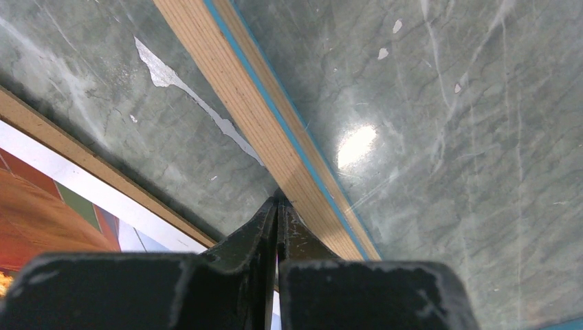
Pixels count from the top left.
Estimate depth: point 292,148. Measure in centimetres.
Measured from the camera, point 292,148 is 11.5 cm away.
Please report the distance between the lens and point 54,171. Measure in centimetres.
Point 54,171 has a depth from the camera of 13.8 cm.
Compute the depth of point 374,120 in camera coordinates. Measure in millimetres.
The range from the camera to point 374,120 is 130 mm.
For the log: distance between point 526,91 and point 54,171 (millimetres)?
The straight-line distance between point 526,91 and point 54,171 is 213 mm.
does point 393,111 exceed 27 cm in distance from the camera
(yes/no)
No
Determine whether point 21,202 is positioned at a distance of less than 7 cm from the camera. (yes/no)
No
